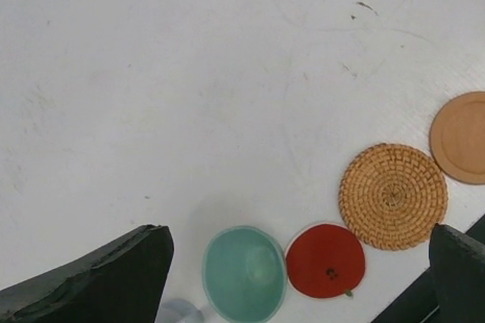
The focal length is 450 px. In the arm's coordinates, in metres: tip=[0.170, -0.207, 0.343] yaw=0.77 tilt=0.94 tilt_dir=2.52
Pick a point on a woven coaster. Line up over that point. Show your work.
Woven coaster: pixel (393, 196)
Where the gripper would land: (375, 210)
Offset right in the image: about 0.019 m
Offset up in the image: about 0.015 m
Image right, in the arm's axes = (cos(yaw), sin(yaw)) = (cos(0.77), sin(0.77)) = (0.718, 0.696)
Image up, in the arm's axes = (-sin(yaw), cos(yaw)) = (-0.696, 0.718)
Move = offset right * image right + offset up * image up = 0.019 * (0.718, 0.696) + 0.015 * (-0.696, 0.718) = (0.003, 0.024) m
New position = tip + move = (0.170, -0.207) + (0.003, 0.024) = (0.173, -0.183) m
Length of the move = sqrt(0.003^2 + 0.024^2) = 0.024 m
Already lined up (within 0.02 m)? 0.024 >= 0.02, so no
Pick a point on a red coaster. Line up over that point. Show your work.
Red coaster: pixel (325, 261)
Where the gripper would land: (375, 210)
Offset right in the image: about -0.052 m
Offset up in the image: about -0.053 m
Image right, in the arm's axes = (cos(yaw), sin(yaw)) = (cos(0.77), sin(0.77)) = (0.718, 0.696)
Image up, in the arm's axes = (-sin(yaw), cos(yaw)) = (-0.696, 0.718)
Move = offset right * image right + offset up * image up = -0.052 * (0.718, 0.696) + (-0.053) * (-0.696, 0.718) = (0.000, -0.074) m
New position = tip + move = (0.170, -0.207) + (0.000, -0.074) = (0.170, -0.281) m
Length of the move = sqrt(0.000^2 + (-0.074)^2) = 0.074 m
Already lined up (within 0.02 m)? 0.074 >= 0.02, so no
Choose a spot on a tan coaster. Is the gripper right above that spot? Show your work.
Tan coaster: pixel (479, 137)
Where the gripper would land: (375, 210)
Offset right in the image: about 0.101 m
Offset up in the image: about 0.072 m
Image right, in the arm's axes = (cos(yaw), sin(yaw)) = (cos(0.77), sin(0.77)) = (0.718, 0.696)
Image up, in the arm's axes = (-sin(yaw), cos(yaw)) = (-0.696, 0.718)
Move = offset right * image right + offset up * image up = 0.101 * (0.718, 0.696) + 0.072 * (-0.696, 0.718) = (0.022, 0.122) m
New position = tip + move = (0.170, -0.207) + (0.022, 0.122) = (0.192, -0.085) m
Length of the move = sqrt(0.022^2 + 0.122^2) = 0.124 m
Lined up (within 0.02 m)? 0.124 >= 0.02, so no
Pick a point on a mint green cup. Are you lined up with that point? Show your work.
Mint green cup: pixel (244, 274)
Where the gripper would land: (375, 210)
Offset right in the image: about -0.139 m
Offset up in the image: about -0.069 m
Image right, in the arm's axes = (cos(yaw), sin(yaw)) = (cos(0.77), sin(0.77)) = (0.718, 0.696)
Image up, in the arm's axes = (-sin(yaw), cos(yaw)) = (-0.696, 0.718)
Move = offset right * image right + offset up * image up = -0.139 * (0.718, 0.696) + (-0.069) * (-0.696, 0.718) = (-0.052, -0.146) m
New position = tip + move = (0.170, -0.207) + (-0.052, -0.146) = (0.118, -0.353) m
Length of the move = sqrt((-0.052)^2 + (-0.146)^2) = 0.155 m
Lined up (within 0.02 m)? 0.155 >= 0.02, so no
